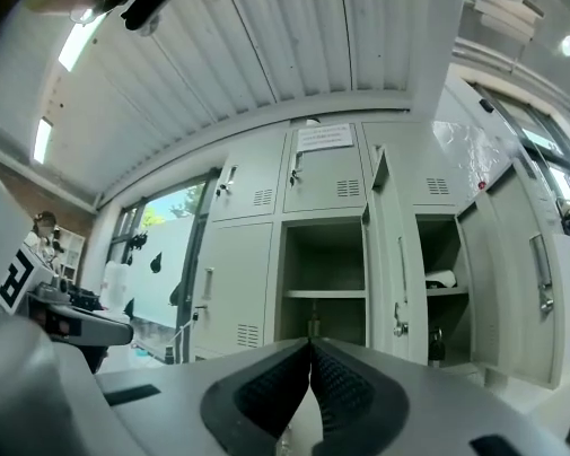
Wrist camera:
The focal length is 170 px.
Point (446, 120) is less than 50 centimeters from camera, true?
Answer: no
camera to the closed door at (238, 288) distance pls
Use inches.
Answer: 19.5 inches
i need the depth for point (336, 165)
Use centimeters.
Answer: 56.7 centimeters
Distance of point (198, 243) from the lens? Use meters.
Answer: 1.626 meters
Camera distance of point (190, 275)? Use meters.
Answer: 1.494 meters
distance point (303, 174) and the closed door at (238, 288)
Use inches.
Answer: 17.2 inches
